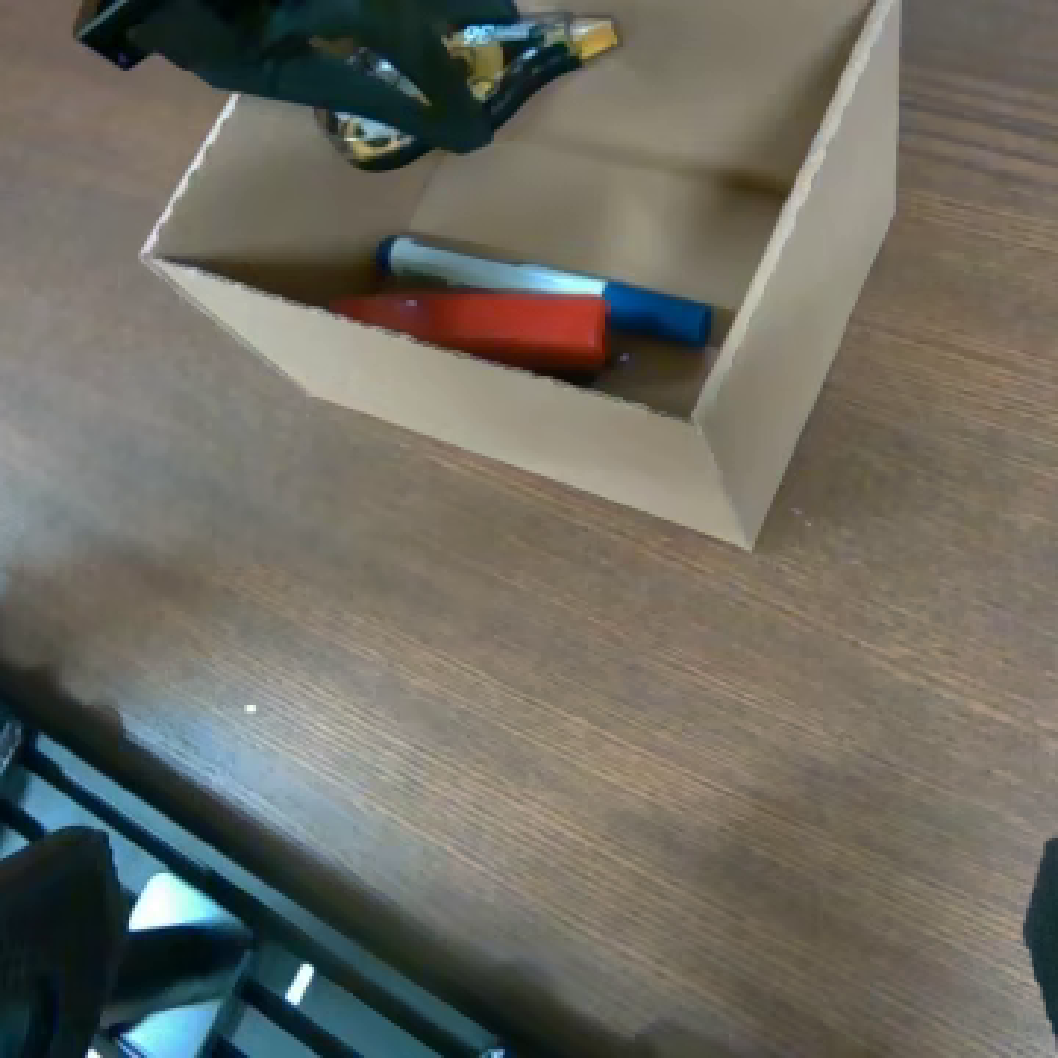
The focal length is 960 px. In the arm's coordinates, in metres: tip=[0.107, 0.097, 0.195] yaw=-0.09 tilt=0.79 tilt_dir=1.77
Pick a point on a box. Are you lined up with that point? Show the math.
Box: at (683, 177)
Where the gripper would land if lowered vertically: (774, 854)
Offset right in the image ≈ -0.019 m
Offset up in the image ≈ 0.243 m
Image right, in the arm's axes = (cos(yaw), sin(yaw)) = (cos(-0.09), sin(-0.09)) = (0.996, -0.090)
Image up, in the arm's axes = (-sin(yaw), cos(yaw)) = (0.090, 0.996)
Move = offset right × image right + offset up × image up = -0.019 × (0.996, -0.090) + 0.243 × (0.090, 0.996) = (0.003, 0.244) m
Target = tip + move = (0.107, 0.097) + (0.003, 0.244) = (0.110, 0.341) m
Distance to move = √(0.003² + 0.244²) = 0.244 m
Lined up (within 0.02 m)? 0.244 ≥ 0.02, so no
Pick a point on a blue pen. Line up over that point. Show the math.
Blue pen: at (656, 312)
Where the gripper would land if lowered vertically: (774, 854)
Offset right in the image ≈ -0.028 m
Offset up in the image ≈ 0.180 m
Image right, in the arm's axes = (cos(yaw), sin(yaw)) = (cos(-0.09), sin(-0.09)) = (0.996, -0.090)
Image up, in the arm's axes = (-sin(yaw), cos(yaw)) = (0.090, 0.996)
Move = offset right × image right + offset up × image up = -0.028 × (0.996, -0.090) + 0.180 × (0.090, 0.996) = (-0.012, 0.182) m
Target = tip + move = (0.107, 0.097) + (-0.012, 0.182) = (0.095, 0.279) m
Distance to move = √((-0.012)² + 0.182²) = 0.182 m
Already lined up (within 0.02 m)? 0.182 ≥ 0.02, so no
